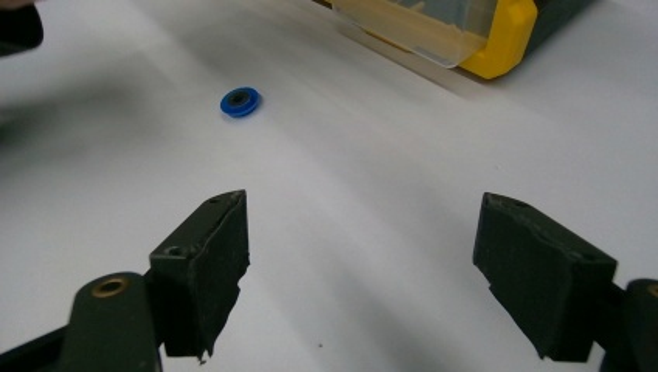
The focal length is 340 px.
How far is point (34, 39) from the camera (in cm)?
22.4
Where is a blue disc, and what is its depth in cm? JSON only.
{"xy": [241, 101], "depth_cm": 25.1}
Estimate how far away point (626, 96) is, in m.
0.20
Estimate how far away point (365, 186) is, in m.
0.20
